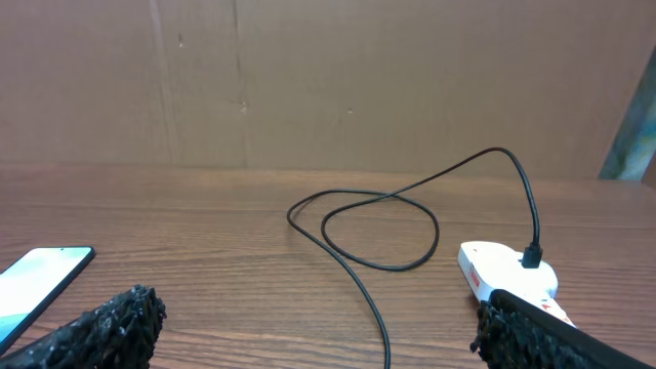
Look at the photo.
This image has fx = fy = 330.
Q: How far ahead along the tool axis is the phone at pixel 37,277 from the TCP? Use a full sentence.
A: Counting only the direction the gripper points, the phone at pixel 37,277 is ahead of the jaw tips by 20.4 cm.
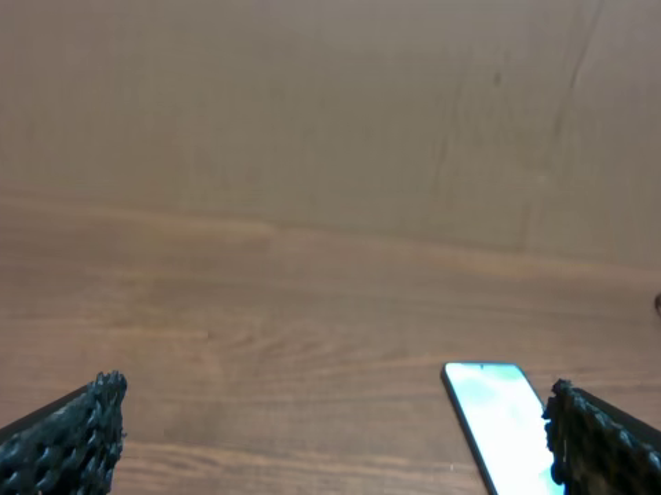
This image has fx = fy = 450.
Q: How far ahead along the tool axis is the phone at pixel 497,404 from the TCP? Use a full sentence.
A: Counting only the direction the gripper points, the phone at pixel 497,404 is ahead of the jaw tips by 20.0 cm.
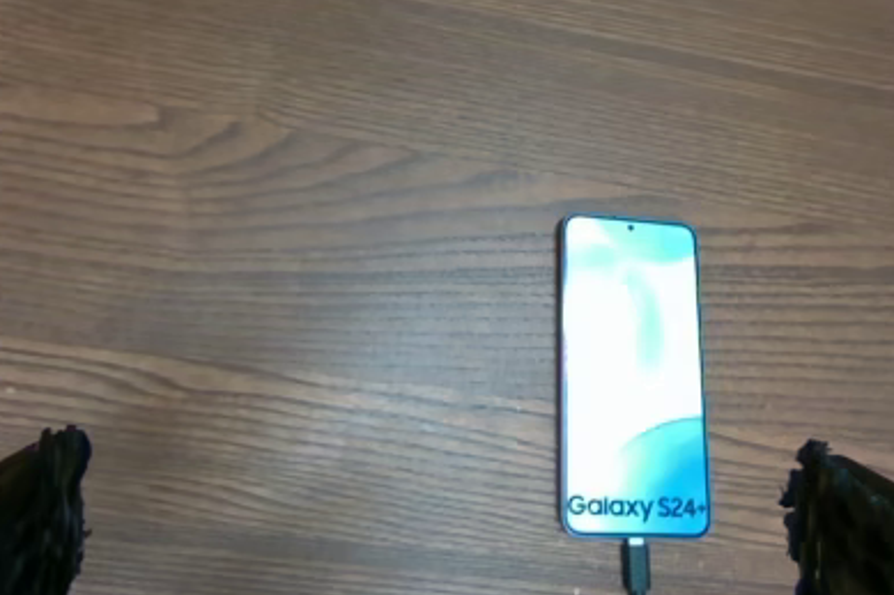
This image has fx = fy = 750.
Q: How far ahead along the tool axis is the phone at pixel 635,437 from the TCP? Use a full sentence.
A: Counting only the direction the gripper points, the phone at pixel 635,437 is ahead of the jaw tips by 21.1 cm.
